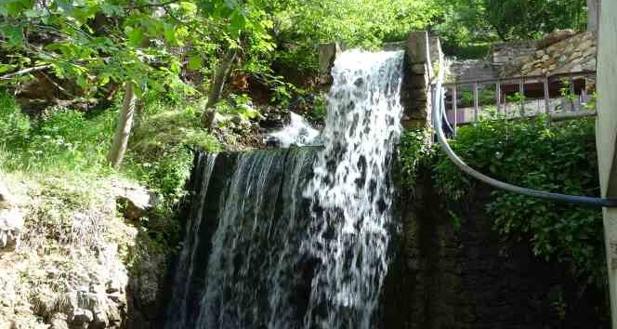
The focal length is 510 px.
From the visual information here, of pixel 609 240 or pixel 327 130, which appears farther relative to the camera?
pixel 327 130

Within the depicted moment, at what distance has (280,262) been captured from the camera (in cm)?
631

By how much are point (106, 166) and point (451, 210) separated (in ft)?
14.2

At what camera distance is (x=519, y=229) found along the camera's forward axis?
5121mm

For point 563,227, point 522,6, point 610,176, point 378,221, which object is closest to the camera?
point 610,176

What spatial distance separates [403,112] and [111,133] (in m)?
4.87

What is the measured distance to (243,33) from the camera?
28.2ft

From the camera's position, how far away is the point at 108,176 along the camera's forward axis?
6.30 metres

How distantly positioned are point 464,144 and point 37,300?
467cm

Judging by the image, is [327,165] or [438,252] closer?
[438,252]

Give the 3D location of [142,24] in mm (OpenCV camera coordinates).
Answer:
(-845, -712, 2572)

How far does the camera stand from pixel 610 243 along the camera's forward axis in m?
3.41

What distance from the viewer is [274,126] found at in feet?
32.4

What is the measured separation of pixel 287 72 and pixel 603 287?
865cm

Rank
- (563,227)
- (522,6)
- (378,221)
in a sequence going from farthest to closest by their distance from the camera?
(522,6), (378,221), (563,227)

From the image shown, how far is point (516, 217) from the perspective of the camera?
16.7 ft

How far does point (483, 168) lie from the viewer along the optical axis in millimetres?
5508

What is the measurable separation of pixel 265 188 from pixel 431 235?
238cm

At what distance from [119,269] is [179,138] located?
8.94 feet

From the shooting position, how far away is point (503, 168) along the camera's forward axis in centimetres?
538

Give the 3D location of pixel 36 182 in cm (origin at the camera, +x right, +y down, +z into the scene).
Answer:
(-291, 19, 541)

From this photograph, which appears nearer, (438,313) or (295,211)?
(438,313)

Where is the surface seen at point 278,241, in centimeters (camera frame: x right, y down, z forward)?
(-39, 98, 646)
